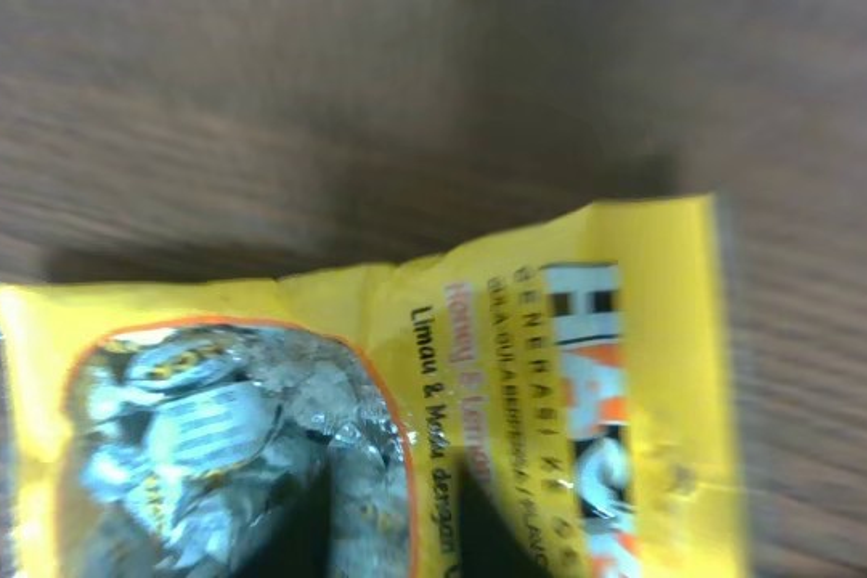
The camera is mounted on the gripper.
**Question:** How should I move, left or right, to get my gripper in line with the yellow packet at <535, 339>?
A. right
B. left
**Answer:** A

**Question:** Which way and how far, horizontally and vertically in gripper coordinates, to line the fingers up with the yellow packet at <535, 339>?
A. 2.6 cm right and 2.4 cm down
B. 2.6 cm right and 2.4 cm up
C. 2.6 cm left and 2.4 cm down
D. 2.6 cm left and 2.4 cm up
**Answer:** B

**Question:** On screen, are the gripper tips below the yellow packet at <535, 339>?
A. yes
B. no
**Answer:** A

